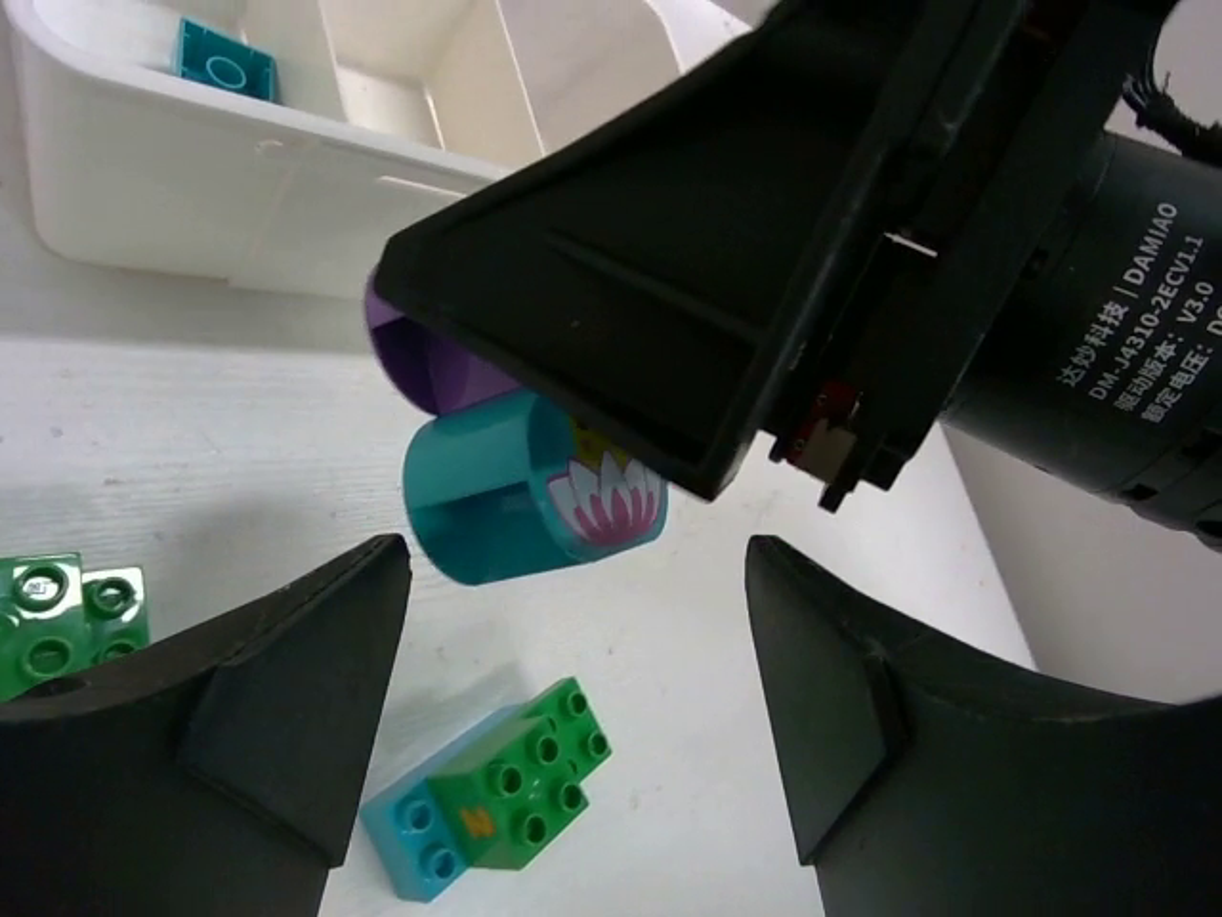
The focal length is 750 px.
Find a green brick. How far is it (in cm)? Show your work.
Location: (506, 793)
Endpoints: (455, 836), (569, 754)
Span in pixels = √((569 − 455)² + (836 − 754)²) = 140 px
True span ≈ 4.2 cm
Depth = focal length × true span ÷ span in pixels = 750 × 4.2 ÷ 140 = 22.5 cm
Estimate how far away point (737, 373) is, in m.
0.12
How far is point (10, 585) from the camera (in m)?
0.16
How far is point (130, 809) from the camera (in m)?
0.06
